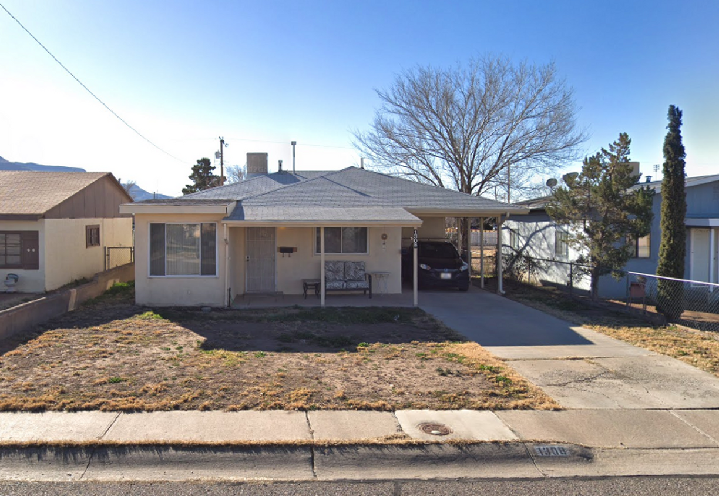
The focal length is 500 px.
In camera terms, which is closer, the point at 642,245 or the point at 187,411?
the point at 187,411

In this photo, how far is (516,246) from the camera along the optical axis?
20.6 meters

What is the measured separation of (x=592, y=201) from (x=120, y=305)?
480 inches

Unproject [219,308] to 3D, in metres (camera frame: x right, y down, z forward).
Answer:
(-3.36, 1.46, 12.05)

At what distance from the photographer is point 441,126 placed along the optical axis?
76.0ft

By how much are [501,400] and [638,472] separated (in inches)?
69.5

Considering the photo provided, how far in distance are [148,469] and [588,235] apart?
39.4 feet

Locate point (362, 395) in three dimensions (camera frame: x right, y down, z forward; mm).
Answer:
(33, 1842, 6262)

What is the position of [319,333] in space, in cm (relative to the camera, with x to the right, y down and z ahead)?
(-78, 165, 967)

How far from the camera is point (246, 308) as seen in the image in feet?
39.4

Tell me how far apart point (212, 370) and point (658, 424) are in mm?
5652

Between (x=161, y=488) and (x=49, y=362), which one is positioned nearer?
(x=161, y=488)

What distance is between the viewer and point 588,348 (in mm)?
8805

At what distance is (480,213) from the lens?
560 inches

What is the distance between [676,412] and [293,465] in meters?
4.52

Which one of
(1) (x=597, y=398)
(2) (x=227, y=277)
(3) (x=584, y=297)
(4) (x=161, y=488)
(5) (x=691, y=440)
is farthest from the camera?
(3) (x=584, y=297)

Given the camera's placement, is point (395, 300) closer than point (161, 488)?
No

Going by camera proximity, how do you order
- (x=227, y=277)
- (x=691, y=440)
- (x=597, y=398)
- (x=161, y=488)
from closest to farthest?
(x=161, y=488), (x=691, y=440), (x=597, y=398), (x=227, y=277)

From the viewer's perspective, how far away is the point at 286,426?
5.28m

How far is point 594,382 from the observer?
6.98 m

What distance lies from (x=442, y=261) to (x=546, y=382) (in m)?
9.03

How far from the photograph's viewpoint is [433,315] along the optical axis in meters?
11.6

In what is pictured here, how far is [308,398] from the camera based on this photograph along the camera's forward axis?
607cm
